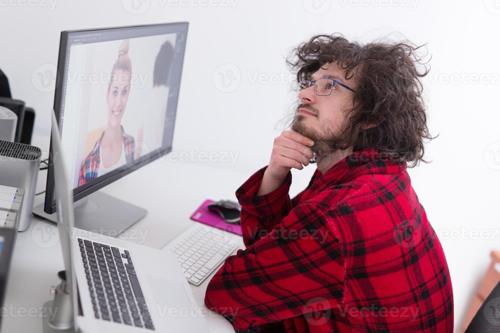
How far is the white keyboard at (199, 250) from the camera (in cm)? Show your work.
Edge pixels: (188, 282), (240, 236)
Physical size ≈ 18.8 cm
Apparent size = √((240 - 188)² + (282 - 236)²) = 69 px
Focal length ≈ 410 px
Depth = focal length × physical size / apparent size = 410 × 18.8 / 69 = 111.7 cm
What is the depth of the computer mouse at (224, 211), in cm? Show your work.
Edge pixels: (207, 208), (241, 208)
Physical size ≈ 10.7 cm
Apparent size = 241 - 207 = 34 px
Depth = focal length × physical size / apparent size = 410 × 10.7 / 34 = 129.0 cm
